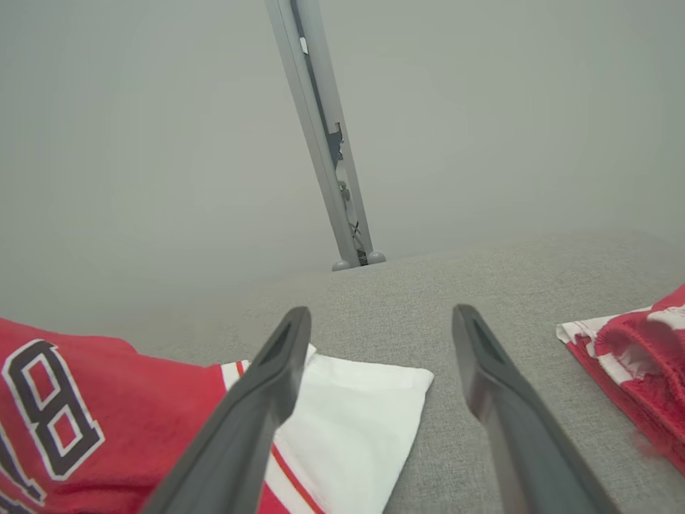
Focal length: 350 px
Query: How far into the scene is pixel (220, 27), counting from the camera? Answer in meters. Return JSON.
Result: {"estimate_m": 0.573}
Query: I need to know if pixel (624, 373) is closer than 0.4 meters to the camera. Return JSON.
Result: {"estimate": true}
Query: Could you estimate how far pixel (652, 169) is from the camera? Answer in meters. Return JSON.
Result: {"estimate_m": 0.614}
